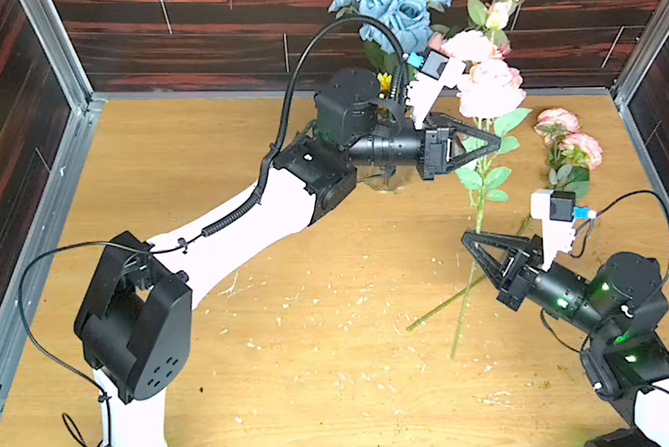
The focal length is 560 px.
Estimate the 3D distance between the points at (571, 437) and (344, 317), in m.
0.365
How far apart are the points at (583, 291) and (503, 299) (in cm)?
9.0
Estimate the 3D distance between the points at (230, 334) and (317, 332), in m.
0.137
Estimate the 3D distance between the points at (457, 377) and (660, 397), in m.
0.337
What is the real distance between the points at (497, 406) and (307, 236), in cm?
40.4
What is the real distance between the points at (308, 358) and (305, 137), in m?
0.400
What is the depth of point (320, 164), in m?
0.635
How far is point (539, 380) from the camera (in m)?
0.852
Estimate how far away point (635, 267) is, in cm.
60.2
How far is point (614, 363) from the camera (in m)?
0.609
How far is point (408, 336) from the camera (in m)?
0.896
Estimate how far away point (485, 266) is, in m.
0.719
